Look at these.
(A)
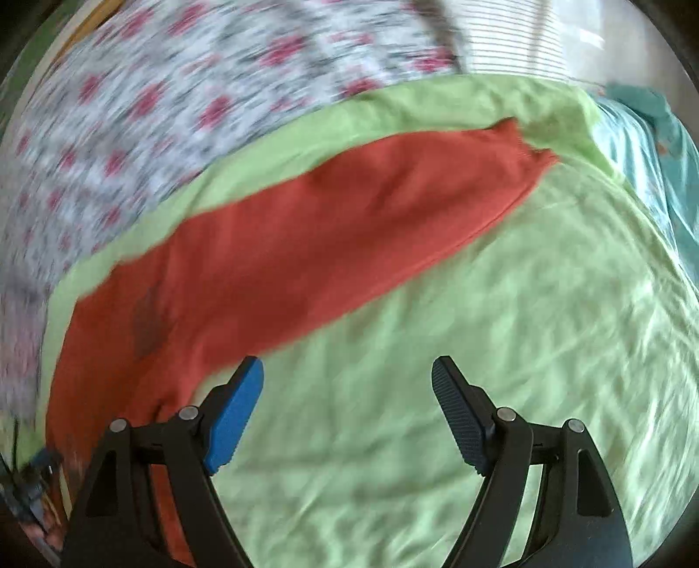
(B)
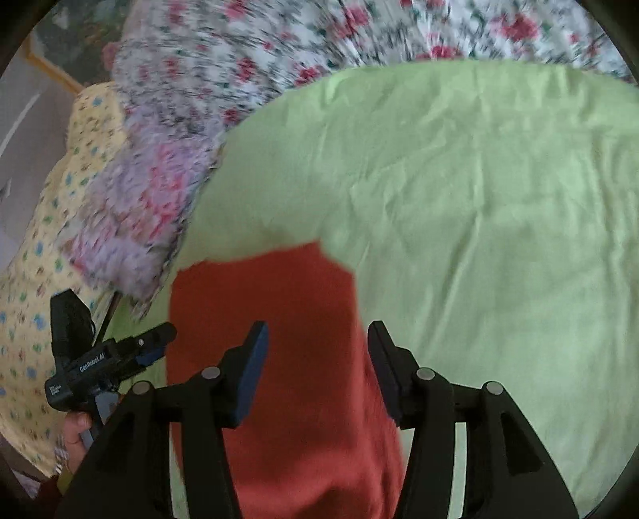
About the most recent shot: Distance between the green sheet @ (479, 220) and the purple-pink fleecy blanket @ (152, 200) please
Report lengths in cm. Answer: 46.9 cm
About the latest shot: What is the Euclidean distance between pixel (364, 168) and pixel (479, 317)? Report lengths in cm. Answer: 15.3 cm
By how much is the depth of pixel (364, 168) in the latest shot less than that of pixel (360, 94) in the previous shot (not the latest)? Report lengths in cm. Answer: 5.5 cm
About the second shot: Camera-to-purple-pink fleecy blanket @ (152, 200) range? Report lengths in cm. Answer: 35.8 cm
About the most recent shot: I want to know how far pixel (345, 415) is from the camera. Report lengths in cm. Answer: 11.9 cm
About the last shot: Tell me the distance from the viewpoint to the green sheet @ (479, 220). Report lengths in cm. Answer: 14.2 cm
